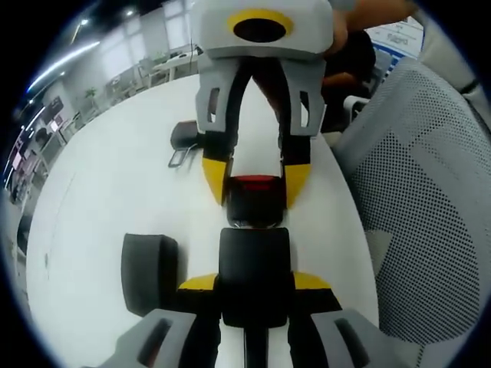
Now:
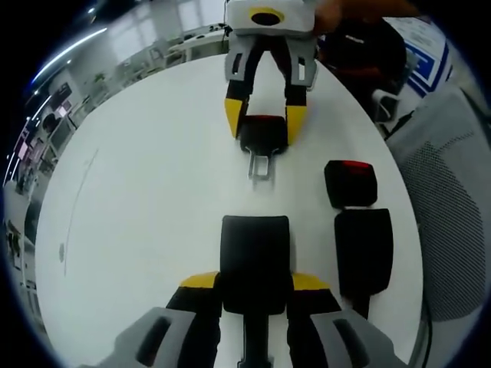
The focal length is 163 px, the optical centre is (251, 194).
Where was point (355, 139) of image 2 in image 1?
hidden
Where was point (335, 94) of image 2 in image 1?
hidden
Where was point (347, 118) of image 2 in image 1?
hidden
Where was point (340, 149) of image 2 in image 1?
[258, 164]
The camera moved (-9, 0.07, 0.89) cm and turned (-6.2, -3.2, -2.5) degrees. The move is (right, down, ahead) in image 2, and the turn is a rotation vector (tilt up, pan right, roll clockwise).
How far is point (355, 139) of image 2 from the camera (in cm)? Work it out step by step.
Match in image 1: hidden, so can't triangulate
Estimated depth ≈ 18.6 cm
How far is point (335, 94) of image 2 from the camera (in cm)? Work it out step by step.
Match in image 1: hidden, so can't triangulate
Estimated depth ≈ 24.2 cm
